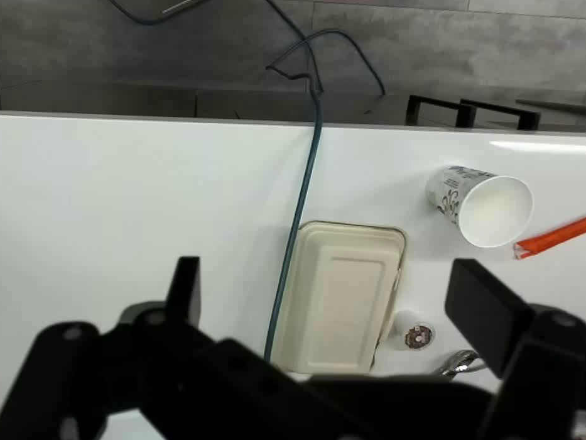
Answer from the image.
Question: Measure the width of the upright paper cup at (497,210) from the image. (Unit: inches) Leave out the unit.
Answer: 3.3

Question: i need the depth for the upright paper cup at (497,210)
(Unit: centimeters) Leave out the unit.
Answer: 53.6

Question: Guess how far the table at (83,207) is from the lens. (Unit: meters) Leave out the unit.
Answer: 0.599

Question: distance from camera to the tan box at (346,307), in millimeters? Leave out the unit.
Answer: 595

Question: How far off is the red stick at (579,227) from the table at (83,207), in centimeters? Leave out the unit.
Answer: 69.5

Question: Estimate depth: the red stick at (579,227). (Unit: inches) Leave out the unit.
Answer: 26.1

